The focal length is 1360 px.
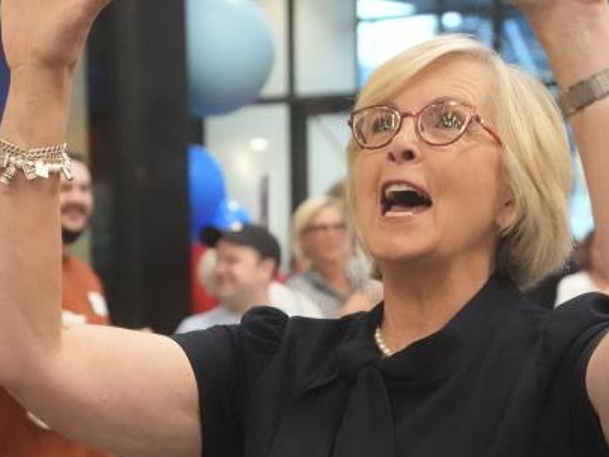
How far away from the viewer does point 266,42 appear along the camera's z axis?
21.0ft

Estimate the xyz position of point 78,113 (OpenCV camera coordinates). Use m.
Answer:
(-0.92, -0.47, 5.67)

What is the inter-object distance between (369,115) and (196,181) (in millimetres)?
5440

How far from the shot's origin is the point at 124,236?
562cm

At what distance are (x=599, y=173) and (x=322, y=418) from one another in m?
0.43

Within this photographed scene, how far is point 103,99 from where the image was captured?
5.59m

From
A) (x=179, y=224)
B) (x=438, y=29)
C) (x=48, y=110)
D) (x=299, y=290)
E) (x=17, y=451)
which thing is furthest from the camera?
(x=438, y=29)

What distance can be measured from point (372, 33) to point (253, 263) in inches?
320

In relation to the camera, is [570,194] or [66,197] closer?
[570,194]

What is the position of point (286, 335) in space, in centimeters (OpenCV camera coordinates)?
(-2, 11, 143)

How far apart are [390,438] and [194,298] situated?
489 centimetres

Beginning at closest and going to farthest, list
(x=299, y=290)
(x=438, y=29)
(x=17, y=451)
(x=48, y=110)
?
(x=48, y=110) → (x=17, y=451) → (x=299, y=290) → (x=438, y=29)

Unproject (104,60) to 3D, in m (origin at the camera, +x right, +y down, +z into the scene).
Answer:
(-0.80, -0.68, 5.58)

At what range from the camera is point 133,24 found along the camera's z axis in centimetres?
554

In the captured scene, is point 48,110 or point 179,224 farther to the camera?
point 179,224

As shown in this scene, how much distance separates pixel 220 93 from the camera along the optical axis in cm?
625

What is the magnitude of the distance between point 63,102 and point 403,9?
10800 millimetres

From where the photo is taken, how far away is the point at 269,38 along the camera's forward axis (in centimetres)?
642

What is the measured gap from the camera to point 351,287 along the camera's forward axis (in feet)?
14.8

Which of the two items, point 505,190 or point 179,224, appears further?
point 179,224

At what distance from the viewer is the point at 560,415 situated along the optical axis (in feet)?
3.99

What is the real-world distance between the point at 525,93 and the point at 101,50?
443 cm

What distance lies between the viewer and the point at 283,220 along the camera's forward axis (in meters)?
12.4
